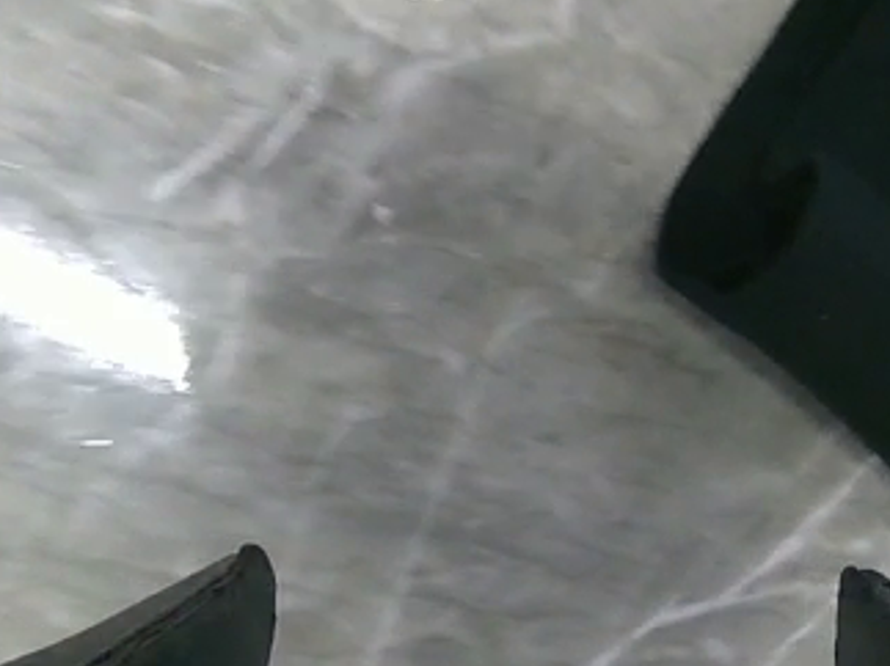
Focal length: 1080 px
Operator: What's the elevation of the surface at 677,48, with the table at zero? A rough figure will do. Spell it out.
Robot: zero centimetres
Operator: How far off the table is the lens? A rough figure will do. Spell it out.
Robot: twenty-one centimetres
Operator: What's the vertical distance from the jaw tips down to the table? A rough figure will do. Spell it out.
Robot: seven centimetres
